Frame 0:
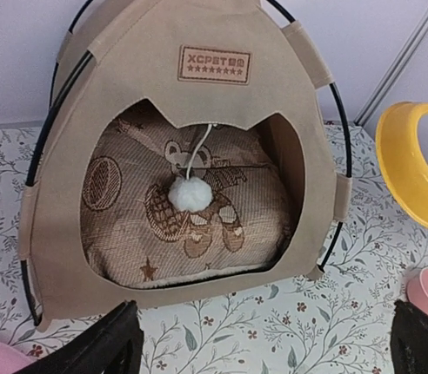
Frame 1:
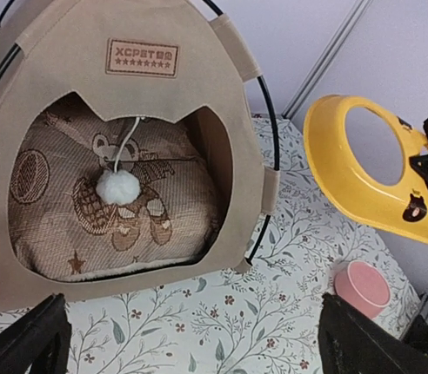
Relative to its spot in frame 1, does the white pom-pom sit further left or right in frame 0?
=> right
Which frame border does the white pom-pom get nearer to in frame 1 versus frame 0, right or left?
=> left
